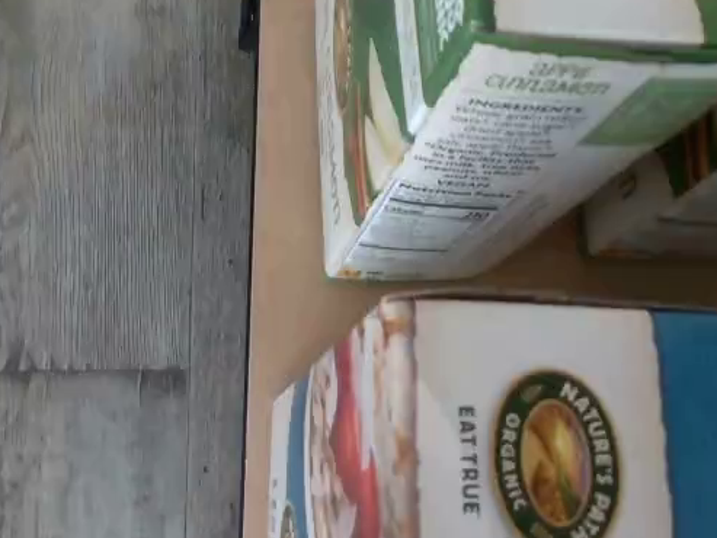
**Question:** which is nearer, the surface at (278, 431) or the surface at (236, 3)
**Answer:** surface at (278, 431)

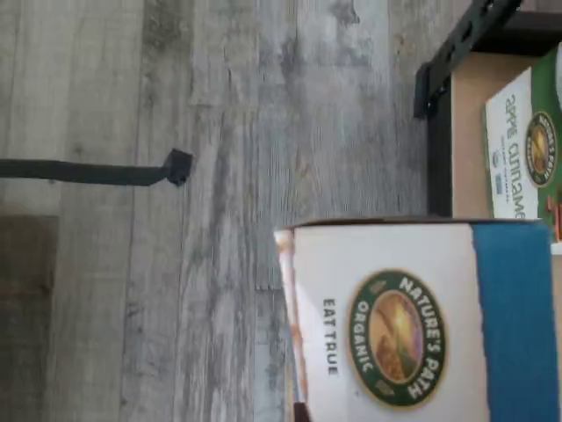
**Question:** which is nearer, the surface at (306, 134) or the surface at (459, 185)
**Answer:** surface at (459, 185)

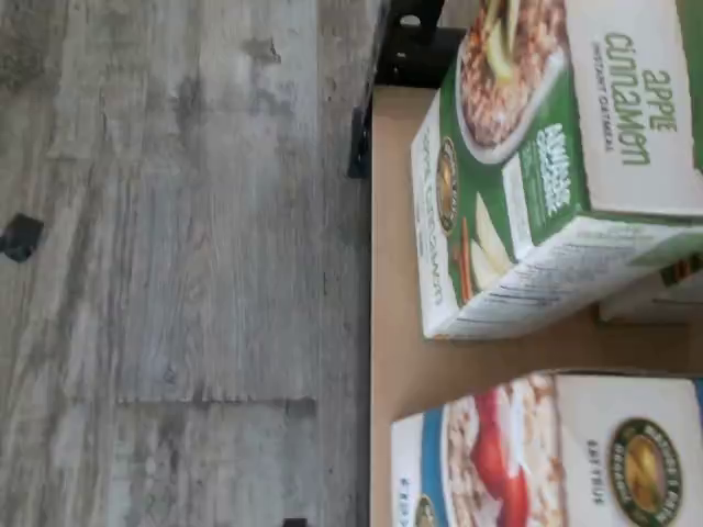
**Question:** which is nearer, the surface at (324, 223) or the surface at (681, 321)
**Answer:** surface at (681, 321)

